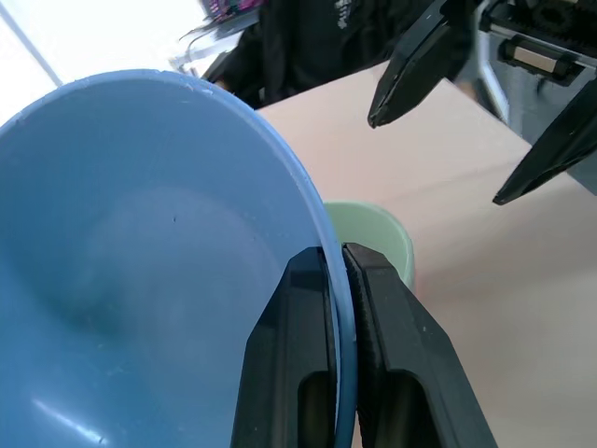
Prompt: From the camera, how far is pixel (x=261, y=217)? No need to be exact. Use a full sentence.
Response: Seen from the camera, pixel (x=261, y=217) lies at a depth of 11 centimetres.

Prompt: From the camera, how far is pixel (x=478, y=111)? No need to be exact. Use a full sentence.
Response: Seen from the camera, pixel (x=478, y=111) lies at a depth of 38 centimetres.

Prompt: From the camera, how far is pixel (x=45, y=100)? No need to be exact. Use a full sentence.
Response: Seen from the camera, pixel (x=45, y=100) lies at a depth of 10 centimetres.

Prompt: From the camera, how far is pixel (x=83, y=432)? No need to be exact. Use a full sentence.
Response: Seen from the camera, pixel (x=83, y=432) lies at a depth of 13 centimetres.

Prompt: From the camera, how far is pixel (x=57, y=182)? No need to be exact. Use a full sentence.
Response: Seen from the camera, pixel (x=57, y=182) lies at a depth of 12 centimetres.

